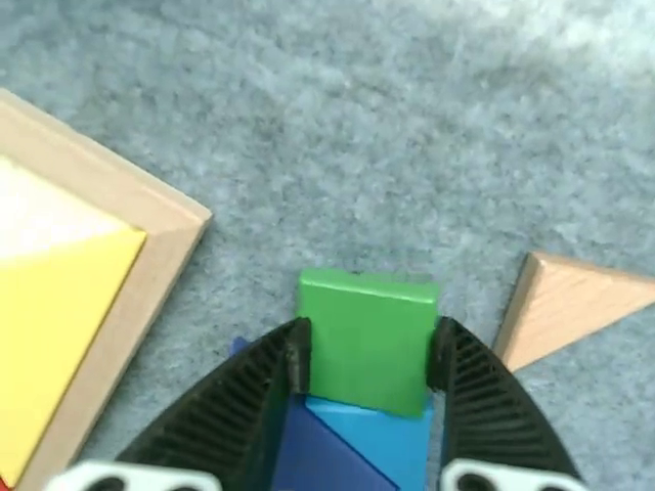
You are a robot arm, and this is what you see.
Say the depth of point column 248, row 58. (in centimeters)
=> 10.3
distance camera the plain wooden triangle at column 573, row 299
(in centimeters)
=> 11.0
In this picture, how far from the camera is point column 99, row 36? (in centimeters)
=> 10.2
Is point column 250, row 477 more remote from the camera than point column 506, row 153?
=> No
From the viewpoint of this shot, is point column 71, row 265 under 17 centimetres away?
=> Yes
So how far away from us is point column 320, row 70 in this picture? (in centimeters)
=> 10.3
